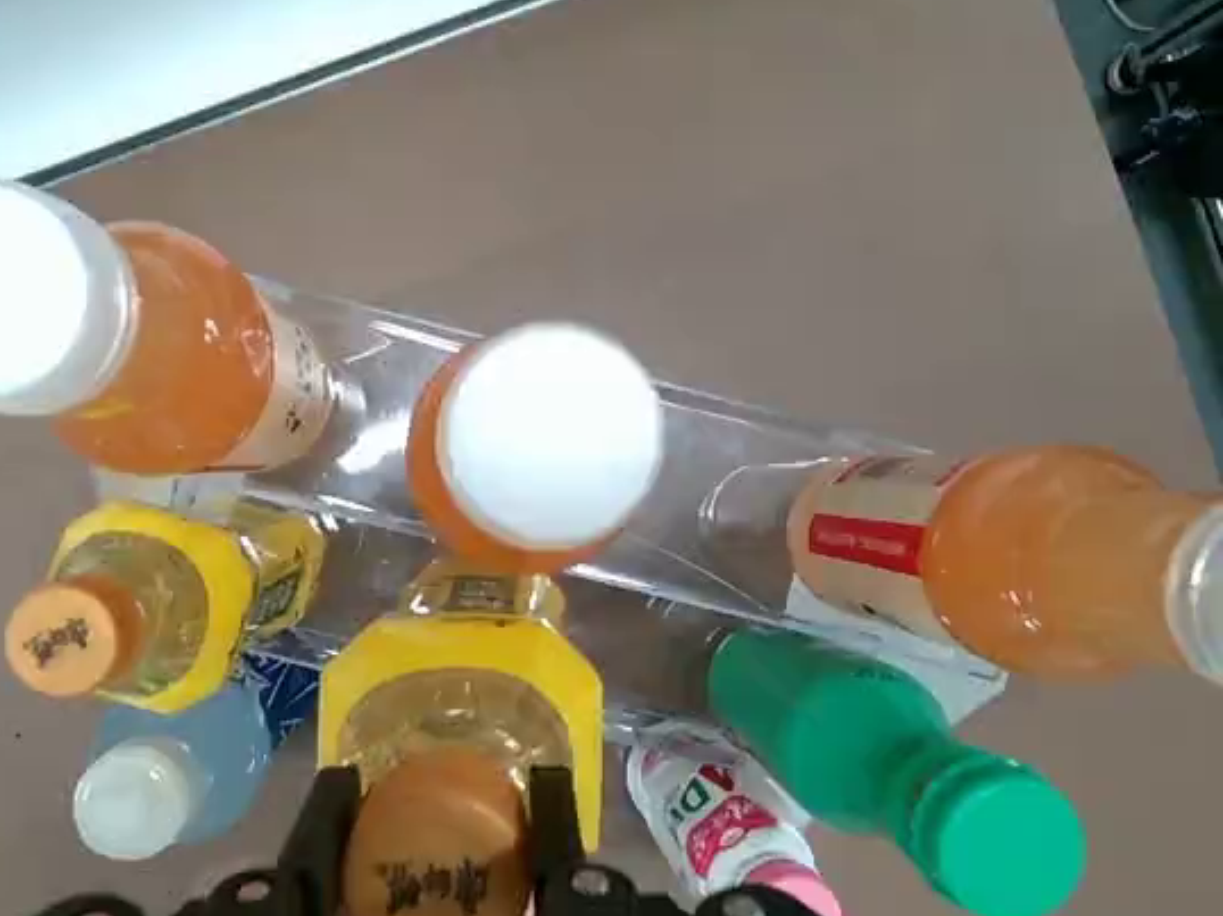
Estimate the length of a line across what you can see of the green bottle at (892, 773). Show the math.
Physical size ≈ 5.4 cm
Endpoints: (850, 830), (940, 710)
Apparent size = √((940 − 850)² + (830 − 710)²) = 150 px
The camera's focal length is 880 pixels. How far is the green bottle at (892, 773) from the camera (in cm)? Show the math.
Depth = focal length × physical size / apparent size = 880 × 5.4 / 150 = 31.7 cm
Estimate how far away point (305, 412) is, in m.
0.290
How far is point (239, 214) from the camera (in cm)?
52.2
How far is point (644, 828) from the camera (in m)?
0.541
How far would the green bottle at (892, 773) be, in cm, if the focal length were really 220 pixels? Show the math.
Depth = focal length × physical size / apparent size = 220 × 5.4 / 150 = 7.9 cm
